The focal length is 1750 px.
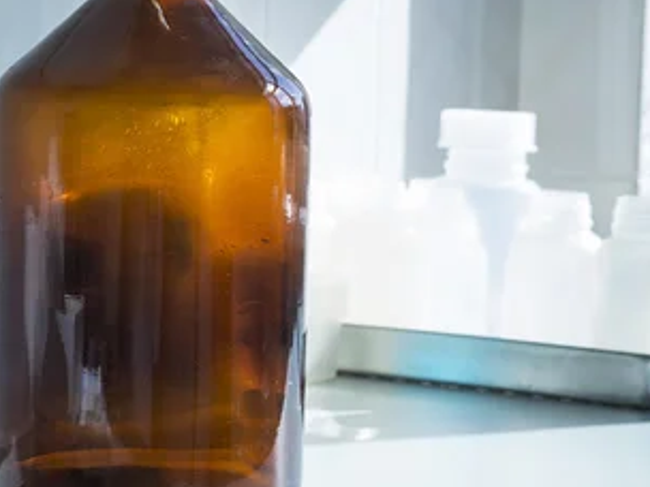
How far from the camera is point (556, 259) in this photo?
1341 millimetres

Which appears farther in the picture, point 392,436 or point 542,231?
point 542,231

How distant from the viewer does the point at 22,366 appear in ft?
2.65

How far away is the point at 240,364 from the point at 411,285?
1.89ft

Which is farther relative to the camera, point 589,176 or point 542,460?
point 589,176

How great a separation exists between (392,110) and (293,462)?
0.83 m

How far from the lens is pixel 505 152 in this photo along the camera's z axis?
139 centimetres

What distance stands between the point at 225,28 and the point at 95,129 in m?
0.08

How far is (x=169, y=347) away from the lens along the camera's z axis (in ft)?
2.60

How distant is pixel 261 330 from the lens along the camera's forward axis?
82 centimetres

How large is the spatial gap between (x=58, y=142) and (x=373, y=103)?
2.71 feet

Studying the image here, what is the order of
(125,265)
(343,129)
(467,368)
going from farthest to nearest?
1. (343,129)
2. (467,368)
3. (125,265)

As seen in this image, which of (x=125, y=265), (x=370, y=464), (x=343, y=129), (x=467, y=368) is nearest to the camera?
(x=125, y=265)

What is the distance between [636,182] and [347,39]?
1.35 feet

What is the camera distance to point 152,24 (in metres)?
0.81

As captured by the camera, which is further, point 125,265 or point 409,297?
point 409,297

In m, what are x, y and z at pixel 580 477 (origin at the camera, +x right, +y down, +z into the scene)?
(0.15, 0.14, 1.03)

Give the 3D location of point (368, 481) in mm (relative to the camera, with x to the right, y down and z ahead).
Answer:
(25, 135, 996)

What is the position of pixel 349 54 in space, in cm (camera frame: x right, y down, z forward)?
(2, -17, 157)

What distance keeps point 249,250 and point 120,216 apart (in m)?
0.06

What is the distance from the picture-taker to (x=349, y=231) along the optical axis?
1.39m

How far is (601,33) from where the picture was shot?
71.4 inches

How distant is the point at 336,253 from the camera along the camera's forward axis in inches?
54.3
